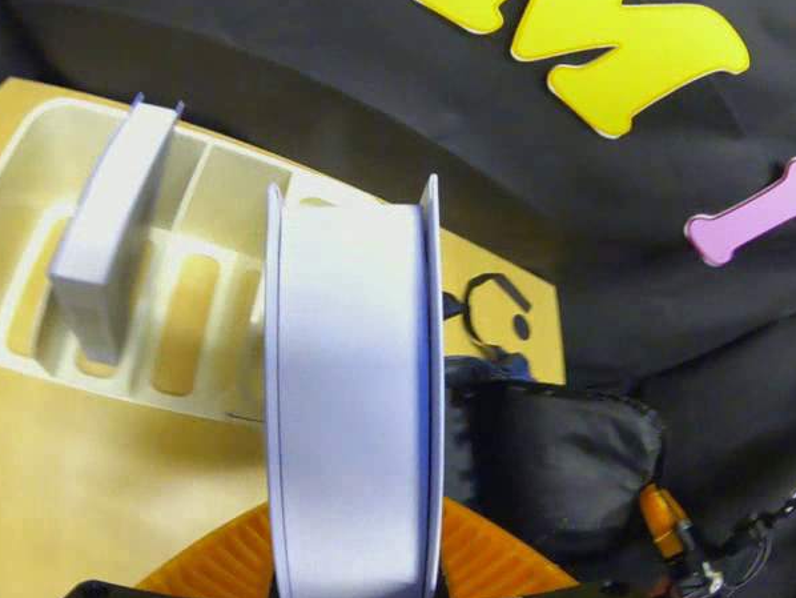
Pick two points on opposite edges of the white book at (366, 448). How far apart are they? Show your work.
Physical size ≈ 4.3 cm
Endpoints: (266, 448), (442, 448)
Apparent size = 442 - 266 = 176 px
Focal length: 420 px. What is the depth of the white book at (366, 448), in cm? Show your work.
Depth = focal length · physical size / apparent size = 420 · 4.3 / 176 = 10.3 cm
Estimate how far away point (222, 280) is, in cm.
46.6
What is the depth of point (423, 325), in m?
0.103
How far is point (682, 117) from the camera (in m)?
0.345
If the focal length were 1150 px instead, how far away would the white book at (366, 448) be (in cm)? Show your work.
Depth = focal length · physical size / apparent size = 1150 · 4.3 / 176 = 28.1 cm
